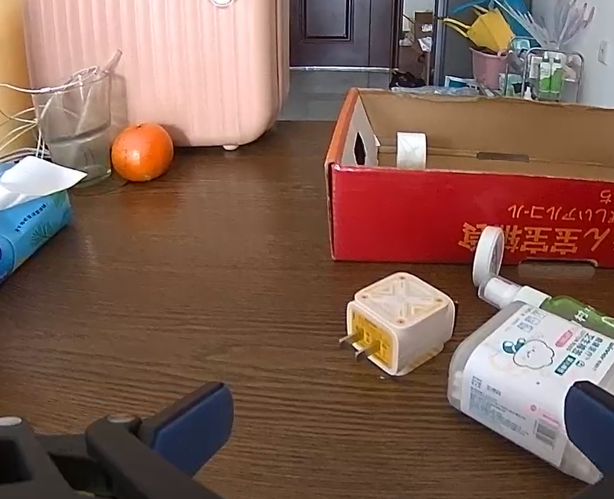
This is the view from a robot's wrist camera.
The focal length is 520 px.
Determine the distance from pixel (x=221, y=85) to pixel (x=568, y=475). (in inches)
18.7 inches
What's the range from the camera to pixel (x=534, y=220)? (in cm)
32.4 centimetres
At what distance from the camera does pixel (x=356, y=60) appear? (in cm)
465.1 centimetres
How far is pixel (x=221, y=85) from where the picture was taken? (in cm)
52.7 centimetres
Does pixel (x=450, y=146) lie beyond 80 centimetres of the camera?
no
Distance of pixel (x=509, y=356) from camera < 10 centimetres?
no
